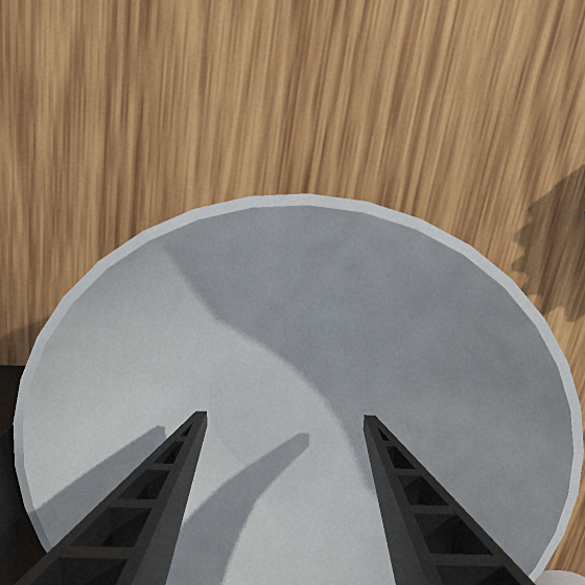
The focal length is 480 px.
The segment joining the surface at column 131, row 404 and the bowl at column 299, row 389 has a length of 2.6 inches.
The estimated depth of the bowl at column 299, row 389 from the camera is 7.7 inches.
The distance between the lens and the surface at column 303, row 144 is 6.8 inches.
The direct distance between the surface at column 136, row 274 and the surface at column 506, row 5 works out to 5.9 inches.
